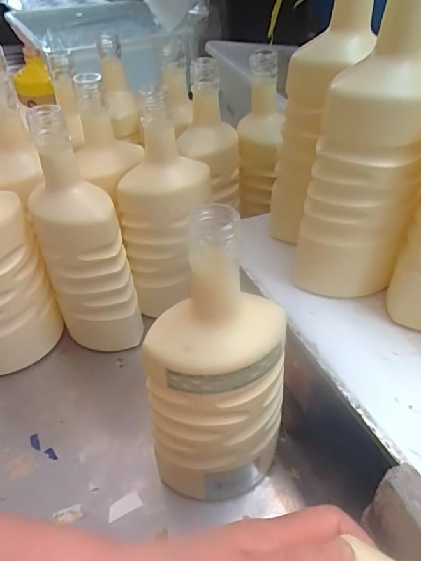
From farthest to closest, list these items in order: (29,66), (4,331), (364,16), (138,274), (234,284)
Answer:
1. (29,66)
2. (138,274)
3. (4,331)
4. (364,16)
5. (234,284)

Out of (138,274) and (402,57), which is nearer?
(402,57)

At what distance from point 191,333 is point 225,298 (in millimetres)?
31

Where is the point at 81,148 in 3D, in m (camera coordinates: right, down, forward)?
(-0.136, -0.140, 0.485)

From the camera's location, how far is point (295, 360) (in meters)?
0.361

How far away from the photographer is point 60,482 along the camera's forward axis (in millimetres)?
395

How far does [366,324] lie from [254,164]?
25.4cm

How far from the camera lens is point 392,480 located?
9.28 inches

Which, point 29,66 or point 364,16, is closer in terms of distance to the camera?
point 364,16

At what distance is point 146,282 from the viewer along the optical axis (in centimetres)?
50.5

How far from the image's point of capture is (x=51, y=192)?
40.8 centimetres

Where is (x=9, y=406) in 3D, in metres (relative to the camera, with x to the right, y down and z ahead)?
(-0.198, 0.125, 0.456)

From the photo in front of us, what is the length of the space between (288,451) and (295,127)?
29.3 centimetres

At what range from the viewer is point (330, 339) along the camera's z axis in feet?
1.147

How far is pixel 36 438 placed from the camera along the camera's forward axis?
426 mm

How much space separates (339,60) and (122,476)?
1.295 feet

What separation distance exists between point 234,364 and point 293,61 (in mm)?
248

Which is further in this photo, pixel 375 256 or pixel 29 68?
pixel 29 68

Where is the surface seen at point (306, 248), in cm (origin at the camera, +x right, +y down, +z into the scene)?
(8.0, -2.7, 37.0)

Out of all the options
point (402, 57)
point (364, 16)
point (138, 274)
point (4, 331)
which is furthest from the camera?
point (138, 274)

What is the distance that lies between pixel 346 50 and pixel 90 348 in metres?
0.385

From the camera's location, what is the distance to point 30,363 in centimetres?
49.0

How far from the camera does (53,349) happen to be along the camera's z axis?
0.504 meters
